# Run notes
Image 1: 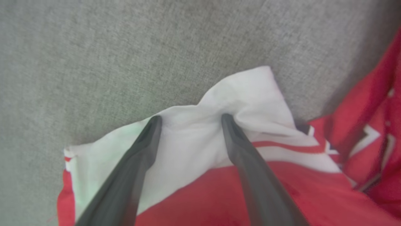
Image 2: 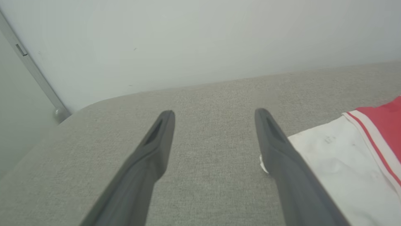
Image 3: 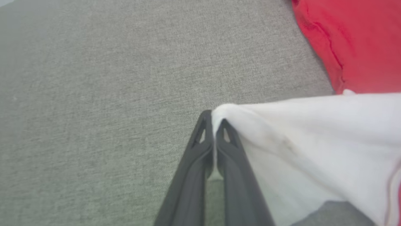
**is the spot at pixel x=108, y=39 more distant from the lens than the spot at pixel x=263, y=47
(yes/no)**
yes

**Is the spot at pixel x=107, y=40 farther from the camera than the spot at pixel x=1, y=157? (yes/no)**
yes

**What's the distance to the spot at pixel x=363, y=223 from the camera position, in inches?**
~3.8 inches

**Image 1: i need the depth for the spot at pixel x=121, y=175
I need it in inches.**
~2.5 inches

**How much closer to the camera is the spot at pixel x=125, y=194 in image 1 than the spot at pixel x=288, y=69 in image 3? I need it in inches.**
3.1 inches

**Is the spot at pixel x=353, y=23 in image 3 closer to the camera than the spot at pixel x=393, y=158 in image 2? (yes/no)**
yes

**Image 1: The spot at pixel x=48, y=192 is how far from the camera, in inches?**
~4.9 inches

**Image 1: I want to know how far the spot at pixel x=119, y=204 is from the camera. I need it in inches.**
~2.2 inches

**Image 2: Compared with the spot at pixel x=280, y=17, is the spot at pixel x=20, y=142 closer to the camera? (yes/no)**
no

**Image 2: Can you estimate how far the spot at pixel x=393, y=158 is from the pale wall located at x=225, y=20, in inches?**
~17.4 inches

